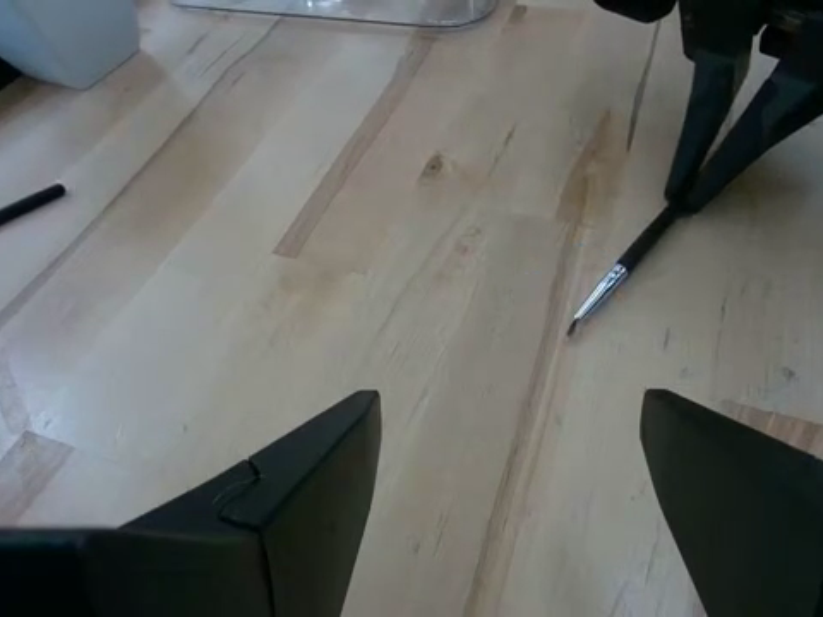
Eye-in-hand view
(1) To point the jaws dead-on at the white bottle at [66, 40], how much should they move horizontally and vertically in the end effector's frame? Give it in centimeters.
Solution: 22.3 cm to the left / 9.3 cm up
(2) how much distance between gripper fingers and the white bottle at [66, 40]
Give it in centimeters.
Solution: 33.1 cm
